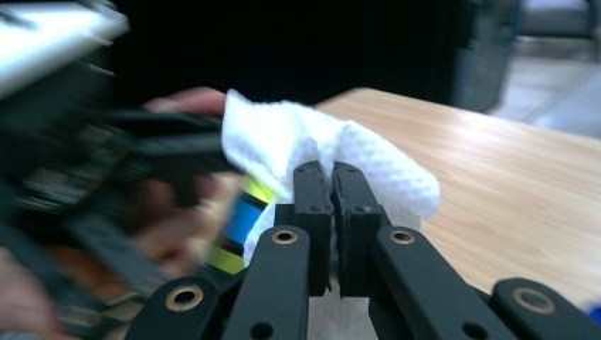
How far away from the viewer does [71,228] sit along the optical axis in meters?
0.112

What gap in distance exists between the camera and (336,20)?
1.297 meters

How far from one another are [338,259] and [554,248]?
0.283m

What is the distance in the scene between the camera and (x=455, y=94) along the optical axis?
1.389 m

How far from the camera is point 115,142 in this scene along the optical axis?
0.437 ft

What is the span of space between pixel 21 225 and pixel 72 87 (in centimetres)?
5.4

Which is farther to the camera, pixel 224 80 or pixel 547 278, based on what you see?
pixel 224 80

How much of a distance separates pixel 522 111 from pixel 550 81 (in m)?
0.641

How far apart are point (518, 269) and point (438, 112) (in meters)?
0.326

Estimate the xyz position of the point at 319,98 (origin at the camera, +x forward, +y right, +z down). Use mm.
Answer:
(1391, 91, -322)

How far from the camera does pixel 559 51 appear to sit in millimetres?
2798

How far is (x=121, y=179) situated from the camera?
133 mm

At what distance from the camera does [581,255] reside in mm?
255

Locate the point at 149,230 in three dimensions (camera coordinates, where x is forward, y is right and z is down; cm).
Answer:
(16.7, -8.1, 3.3)

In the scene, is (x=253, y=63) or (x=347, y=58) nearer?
(x=253, y=63)

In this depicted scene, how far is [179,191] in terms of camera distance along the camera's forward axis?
0.164 meters

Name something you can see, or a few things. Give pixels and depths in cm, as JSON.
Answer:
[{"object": "white wipe", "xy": [284, 142], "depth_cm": 12.5}]

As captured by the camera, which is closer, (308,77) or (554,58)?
(308,77)
